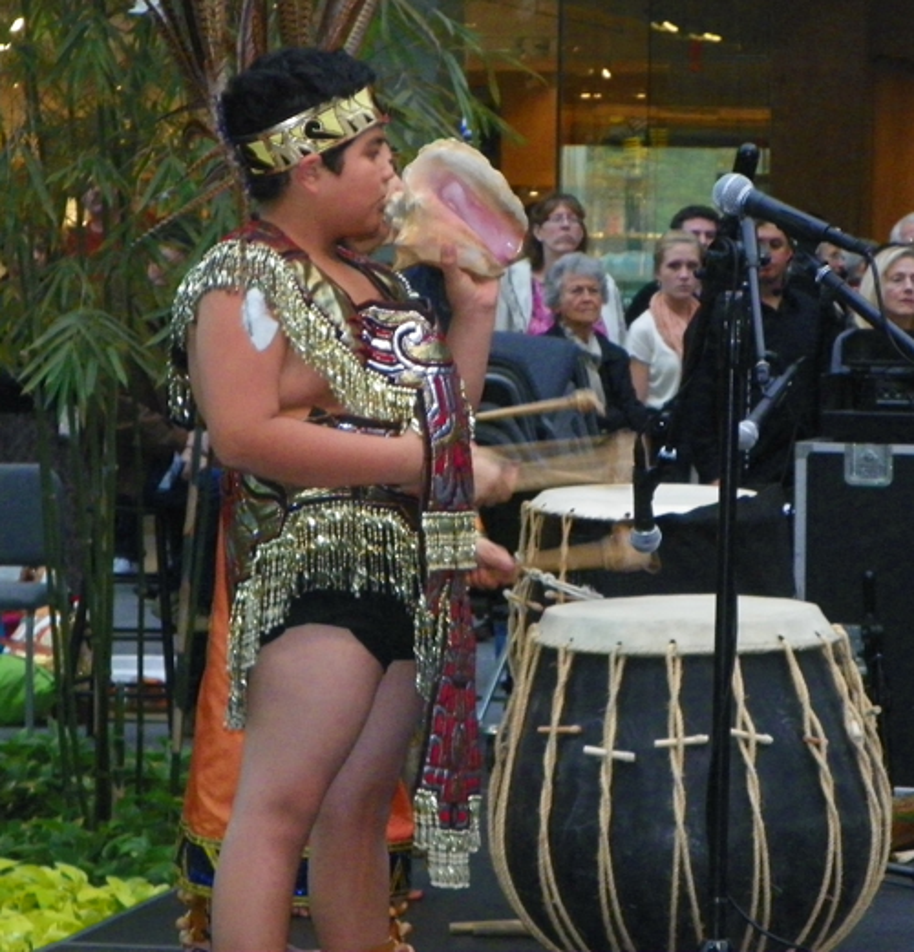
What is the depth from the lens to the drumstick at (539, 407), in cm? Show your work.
Edge pixels: (477, 413), (602, 404)
Real size across the view: about 19.2 cm
Size in pixels = sqrt((602 - 477)^2 + (413 - 404)^2) = 125 px
Focal length: about 4190 px
Distance from the camera = focal length * real size / size in pixels = 4190 * 19.2 / 125 = 643.6 cm
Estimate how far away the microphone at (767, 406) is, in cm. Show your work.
Edge pixels: (801, 357), (744, 453)
Real size across the view: about 18.7 cm
Size in pixels = sqrt((801 - 744)^2 + (453 - 357)^2) = 112 px
Distance from the camera = focal length * real size / size in pixels = 4190 * 18.7 / 112 = 699.6 cm
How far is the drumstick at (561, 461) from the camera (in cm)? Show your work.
Edge pixels: (492, 451), (634, 435)
Real size across the view: about 24.1 cm
Size in pixels = sqrt((634 - 492)^2 + (451 - 435)^2) = 143 px
Distance from the camera = focal length * real size / size in pixels = 4190 * 24.1 / 143 = 706.1 cm
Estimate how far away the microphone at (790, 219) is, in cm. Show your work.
Edge pixels: (720, 177), (866, 256)
Real size across the view: about 23.7 cm
Size in pixels = sqrt((866 - 720)^2 + (256 - 177)^2) = 166 px
Distance from the camera = focal length * real size / size in pixels = 4190 * 23.7 / 166 = 598.2 cm
